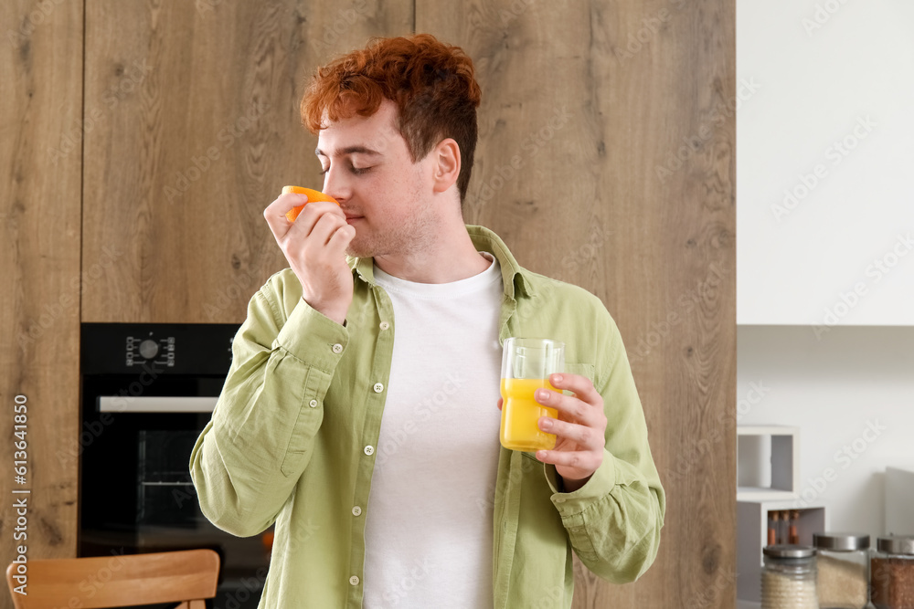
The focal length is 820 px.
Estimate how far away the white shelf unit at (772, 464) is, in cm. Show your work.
Edge pixels: (767, 425), (767, 500)
True span ≈ 22.3 cm
Span in the image = 500 − 425 = 75 px
Depth = focal length × true span ÷ span in the image = 820 × 22.3 ÷ 75 = 243.8 cm
